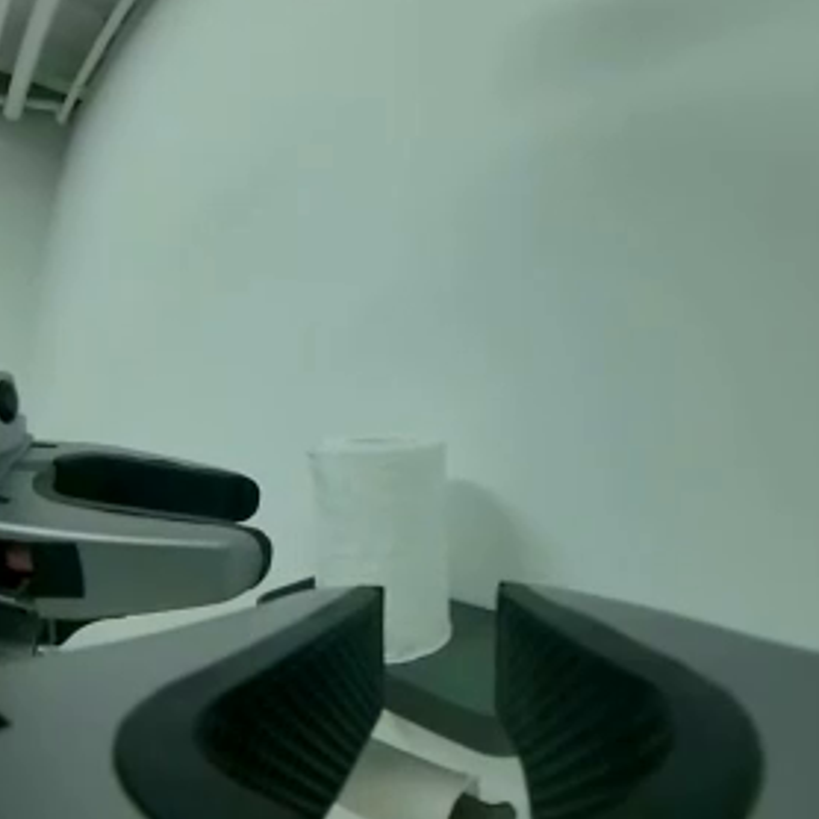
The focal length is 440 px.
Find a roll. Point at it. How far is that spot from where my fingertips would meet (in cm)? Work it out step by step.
Where the fingertips would meet: pixel (413, 578), depth: about 10.7 cm
Roll: pixel (381, 534), depth: about 19.1 cm
Ahead = object depth - fingertip depth = 19.1 - 10.7 = 8.4 cm
Right of the fingertips: about -2.0 cm
Down from the fingertips: about 2.1 cm
Total distance = sqrt(ahead^2 + right^2 + down^2) = sqrt(8.4^2 + (-2.0)^2 + 2.1^2) = 8.9 cm
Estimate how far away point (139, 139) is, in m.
0.727
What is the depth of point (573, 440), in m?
0.219
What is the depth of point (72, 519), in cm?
11.1
